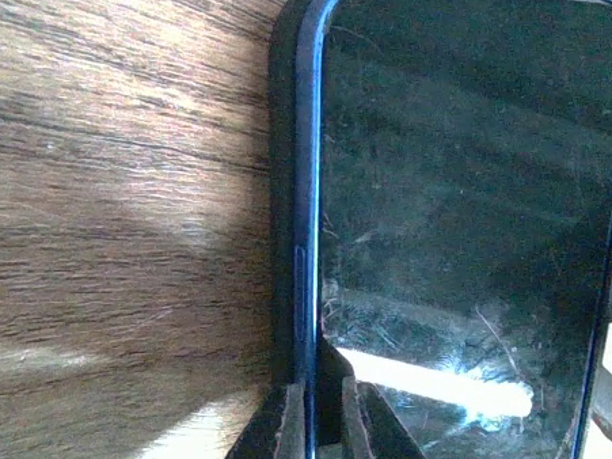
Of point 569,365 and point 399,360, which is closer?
point 399,360

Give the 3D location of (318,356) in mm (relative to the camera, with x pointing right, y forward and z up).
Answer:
(2, 97, -23)

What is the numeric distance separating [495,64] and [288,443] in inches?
2.99

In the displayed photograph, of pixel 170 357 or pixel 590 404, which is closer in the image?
pixel 170 357

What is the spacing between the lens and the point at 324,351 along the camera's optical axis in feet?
0.316

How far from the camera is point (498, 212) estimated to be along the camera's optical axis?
10.9 centimetres

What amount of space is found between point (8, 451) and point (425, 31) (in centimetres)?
9.3

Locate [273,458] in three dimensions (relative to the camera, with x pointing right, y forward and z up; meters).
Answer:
(-0.004, 0.066, -0.028)

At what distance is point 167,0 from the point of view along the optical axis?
78 mm

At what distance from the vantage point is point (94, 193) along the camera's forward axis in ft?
0.251

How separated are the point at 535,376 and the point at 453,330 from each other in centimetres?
3.1

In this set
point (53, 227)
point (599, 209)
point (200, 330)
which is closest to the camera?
point (53, 227)

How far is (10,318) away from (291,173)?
1.85 inches

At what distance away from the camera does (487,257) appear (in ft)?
0.364

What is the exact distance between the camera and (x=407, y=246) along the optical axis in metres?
0.102

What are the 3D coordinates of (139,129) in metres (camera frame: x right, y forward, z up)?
(-0.025, 0.079, 0.015)

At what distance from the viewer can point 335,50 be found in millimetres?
86

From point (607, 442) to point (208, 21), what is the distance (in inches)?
13.76

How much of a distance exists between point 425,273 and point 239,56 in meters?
0.054

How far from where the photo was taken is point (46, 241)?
7.3cm

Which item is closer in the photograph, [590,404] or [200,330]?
[200,330]

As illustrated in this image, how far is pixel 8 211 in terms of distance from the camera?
69 millimetres

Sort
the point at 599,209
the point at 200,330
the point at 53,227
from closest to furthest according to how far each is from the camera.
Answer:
the point at 53,227 < the point at 200,330 < the point at 599,209
